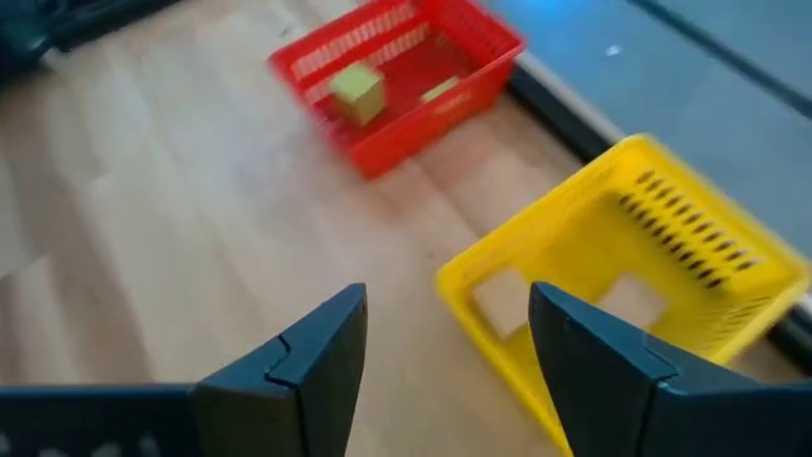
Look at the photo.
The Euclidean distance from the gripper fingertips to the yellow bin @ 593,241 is 20 cm.
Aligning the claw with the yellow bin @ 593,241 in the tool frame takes 11 cm right and 5 cm down.
